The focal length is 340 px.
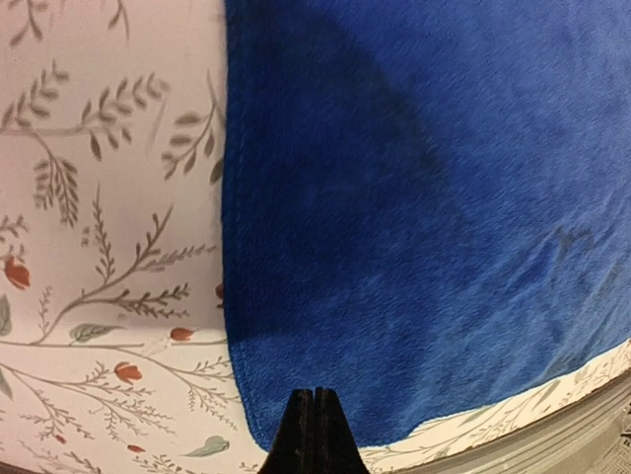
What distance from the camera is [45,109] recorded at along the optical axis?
0.238 feet

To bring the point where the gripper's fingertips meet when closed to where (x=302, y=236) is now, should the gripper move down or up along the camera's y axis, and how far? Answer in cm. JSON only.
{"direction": "up", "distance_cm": 5.1}

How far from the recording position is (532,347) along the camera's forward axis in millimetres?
159

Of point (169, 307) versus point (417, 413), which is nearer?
point (169, 307)

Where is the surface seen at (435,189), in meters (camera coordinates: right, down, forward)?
(0.042, -0.015, 0.108)

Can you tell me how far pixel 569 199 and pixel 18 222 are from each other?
219mm

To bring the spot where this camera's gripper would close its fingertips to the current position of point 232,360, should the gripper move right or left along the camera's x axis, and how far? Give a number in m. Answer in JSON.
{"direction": "left", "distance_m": 0.030}

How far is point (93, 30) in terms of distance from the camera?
0.068m

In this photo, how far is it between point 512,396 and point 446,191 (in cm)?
16.5

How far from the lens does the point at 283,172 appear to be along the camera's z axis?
96 millimetres

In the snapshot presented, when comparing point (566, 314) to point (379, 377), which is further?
point (566, 314)

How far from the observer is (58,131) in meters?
0.076

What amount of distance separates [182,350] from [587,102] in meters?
0.201

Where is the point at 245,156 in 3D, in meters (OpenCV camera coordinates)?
(-0.019, -0.021, 0.092)

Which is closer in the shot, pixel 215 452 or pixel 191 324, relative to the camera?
pixel 191 324

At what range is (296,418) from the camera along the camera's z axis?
75mm

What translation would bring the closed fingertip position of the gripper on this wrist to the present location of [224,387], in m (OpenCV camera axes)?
(-0.035, 0.010, 0.028)

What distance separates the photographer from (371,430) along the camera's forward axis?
146mm

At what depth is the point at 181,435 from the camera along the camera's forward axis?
0.420ft

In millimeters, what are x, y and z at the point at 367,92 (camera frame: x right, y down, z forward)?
(16, -41, 92)

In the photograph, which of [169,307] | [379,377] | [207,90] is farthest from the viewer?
[379,377]

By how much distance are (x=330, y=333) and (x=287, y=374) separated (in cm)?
2.5

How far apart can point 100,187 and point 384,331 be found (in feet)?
0.368

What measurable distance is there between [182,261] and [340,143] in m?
0.060

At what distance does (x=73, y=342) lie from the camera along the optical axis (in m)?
0.100

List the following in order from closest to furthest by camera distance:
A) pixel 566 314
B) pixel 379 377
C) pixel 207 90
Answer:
1. pixel 207 90
2. pixel 379 377
3. pixel 566 314

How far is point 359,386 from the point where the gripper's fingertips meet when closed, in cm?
4.8
